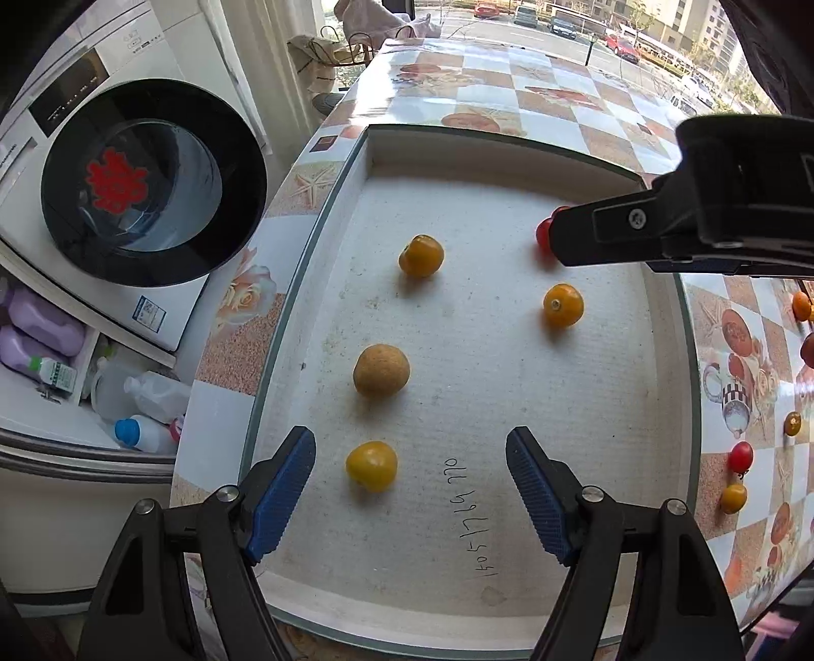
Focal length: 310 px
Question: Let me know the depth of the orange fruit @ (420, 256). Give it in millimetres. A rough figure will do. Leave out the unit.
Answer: 154

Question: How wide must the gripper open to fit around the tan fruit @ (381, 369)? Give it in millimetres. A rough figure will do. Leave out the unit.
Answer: 25

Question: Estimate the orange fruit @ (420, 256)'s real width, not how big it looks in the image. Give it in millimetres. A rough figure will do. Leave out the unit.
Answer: 21

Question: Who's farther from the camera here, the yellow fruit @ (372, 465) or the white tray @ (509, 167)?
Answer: white tray

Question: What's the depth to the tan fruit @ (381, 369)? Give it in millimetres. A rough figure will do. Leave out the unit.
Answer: 131

